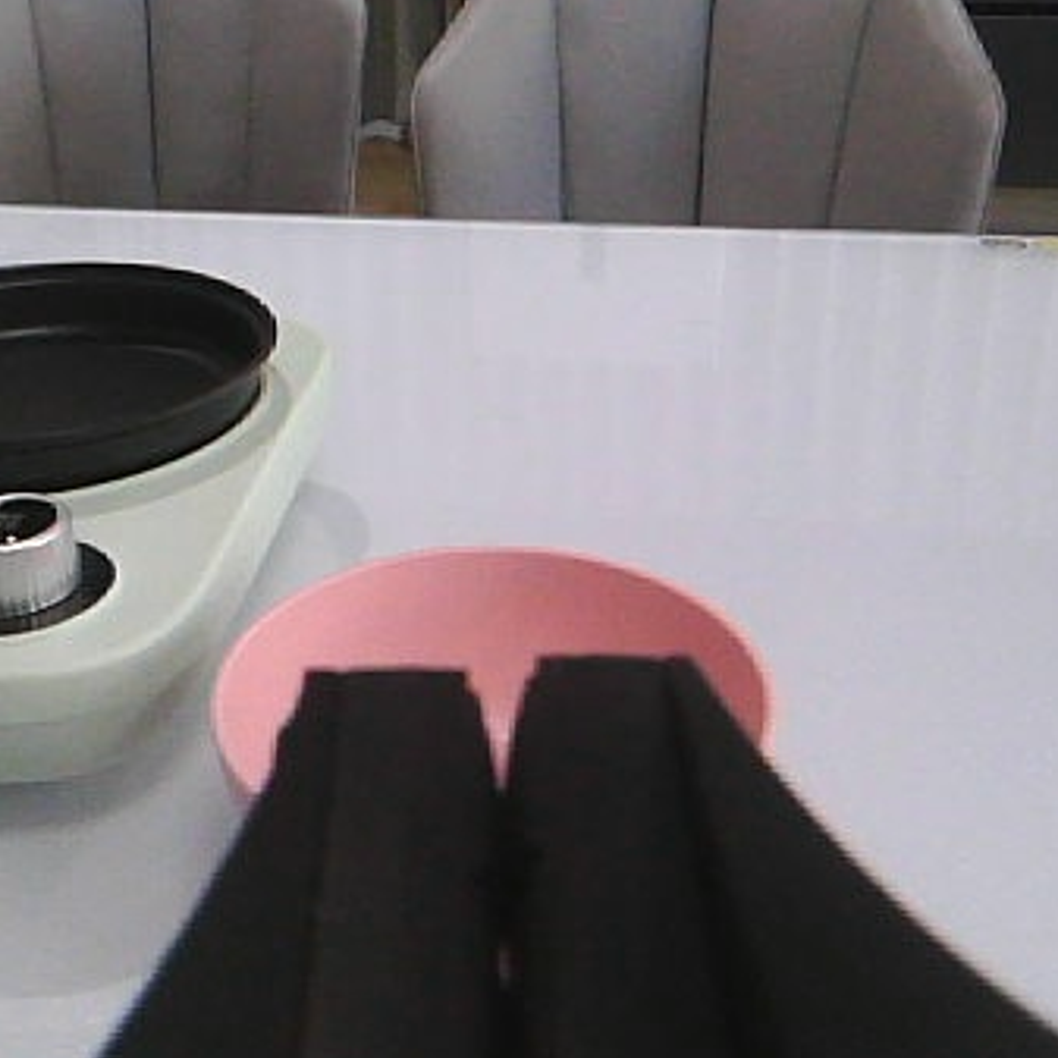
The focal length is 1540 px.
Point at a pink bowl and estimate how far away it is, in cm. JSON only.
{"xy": [485, 613], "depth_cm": 42.2}
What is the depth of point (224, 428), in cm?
49.1
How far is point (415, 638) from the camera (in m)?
0.421
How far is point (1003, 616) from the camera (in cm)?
50.5
